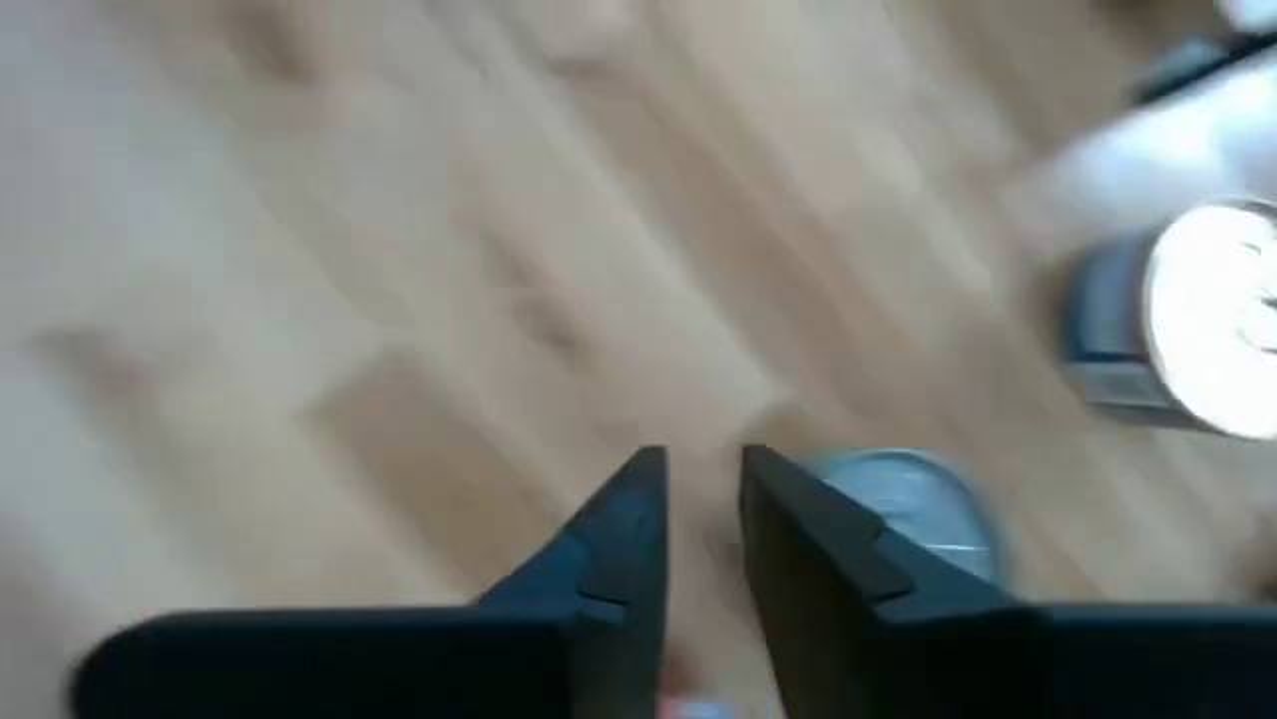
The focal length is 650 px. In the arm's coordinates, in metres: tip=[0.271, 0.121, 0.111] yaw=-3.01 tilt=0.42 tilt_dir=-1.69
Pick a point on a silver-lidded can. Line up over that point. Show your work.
Silver-lidded can: pixel (1172, 290)
Going straight down, the gripper lands at: (645, 430)
Offset right in the picture ≈ 0.182 m
Offset up in the picture ≈ 0.049 m
Picture right, in the arm's axes = (cos(yaw), sin(yaw)) = (cos(-3.01), sin(-3.01)) = (-0.991, -0.131)
Picture up, in the arm's axes = (-sin(yaw), cos(yaw)) = (0.131, -0.991)
Move = offset right × picture right + offset up × picture up = 0.182 × (-0.991, -0.131) + 0.049 × (0.131, -0.991) = (-0.174, -0.072) m
Goal = tip + move = (0.271, 0.121) + (-0.174, -0.072) = (0.097, 0.049) m
Length of the move = √((-0.174)² + (-0.072)²) = 0.188 m
Lined up already (within 0.02 m)? 0.188 ≥ 0.02, so no
